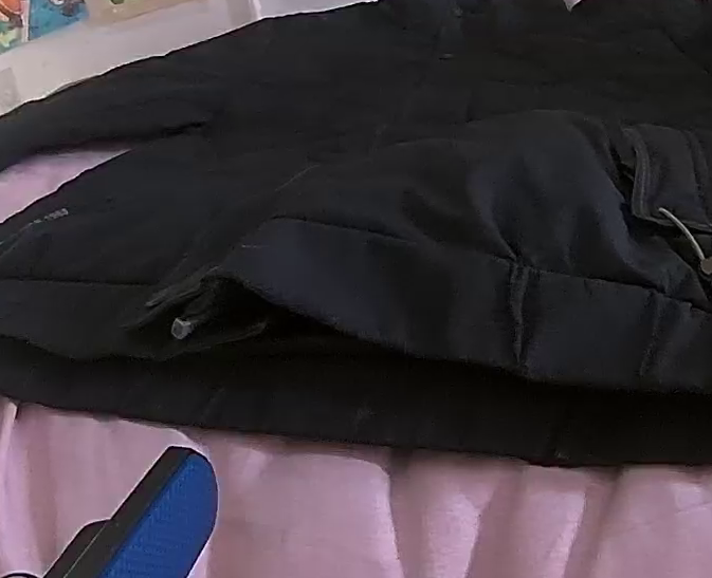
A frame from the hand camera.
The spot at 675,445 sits 16.7 cm from the camera.
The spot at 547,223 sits 21.5 cm from the camera.
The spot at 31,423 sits 23.0 cm from the camera.
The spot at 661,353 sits 17.2 cm from the camera.
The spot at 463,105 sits 51.2 cm from the camera.
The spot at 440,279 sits 20.6 cm from the camera.
